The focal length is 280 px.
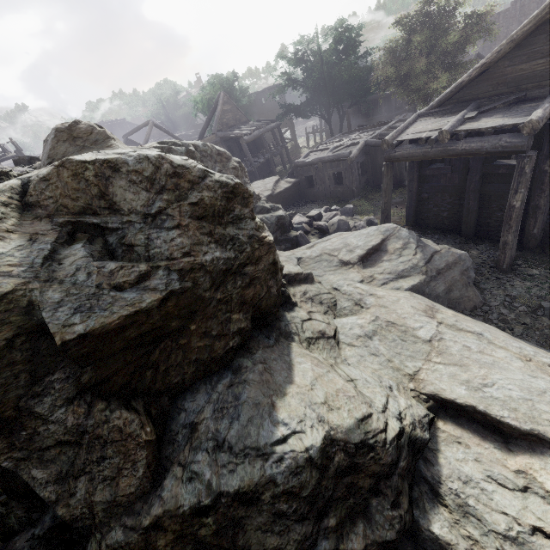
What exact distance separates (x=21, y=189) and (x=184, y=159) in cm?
211

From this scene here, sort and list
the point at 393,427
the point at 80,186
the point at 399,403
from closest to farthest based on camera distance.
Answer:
the point at 80,186 → the point at 393,427 → the point at 399,403

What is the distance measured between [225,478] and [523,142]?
10.7m

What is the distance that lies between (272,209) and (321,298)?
641cm

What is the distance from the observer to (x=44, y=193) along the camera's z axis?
11.3 feet

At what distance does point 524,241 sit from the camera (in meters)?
10.4

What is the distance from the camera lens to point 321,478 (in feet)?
11.3

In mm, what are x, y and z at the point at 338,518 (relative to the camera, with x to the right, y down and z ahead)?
(826, 3186, 3596)

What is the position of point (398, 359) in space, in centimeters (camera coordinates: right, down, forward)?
(258, 177, 576)

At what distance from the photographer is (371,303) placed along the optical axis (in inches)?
283

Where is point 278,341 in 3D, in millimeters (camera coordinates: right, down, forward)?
(60, 1337, 5520)

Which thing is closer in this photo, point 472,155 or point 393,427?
point 393,427

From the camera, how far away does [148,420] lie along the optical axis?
341cm

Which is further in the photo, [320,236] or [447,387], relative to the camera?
[320,236]

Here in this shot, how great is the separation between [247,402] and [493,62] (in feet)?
41.5

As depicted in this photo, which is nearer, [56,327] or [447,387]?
[56,327]

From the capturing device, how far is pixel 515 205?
27.9 ft

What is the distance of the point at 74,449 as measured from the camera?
3.04 m

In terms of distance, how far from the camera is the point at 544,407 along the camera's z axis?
4254 mm

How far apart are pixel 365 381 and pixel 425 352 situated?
5.49ft

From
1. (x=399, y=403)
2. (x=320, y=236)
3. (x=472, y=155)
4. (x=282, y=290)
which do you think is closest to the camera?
(x=399, y=403)

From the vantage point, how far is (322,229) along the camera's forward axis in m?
13.7

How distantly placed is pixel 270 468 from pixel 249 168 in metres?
23.3
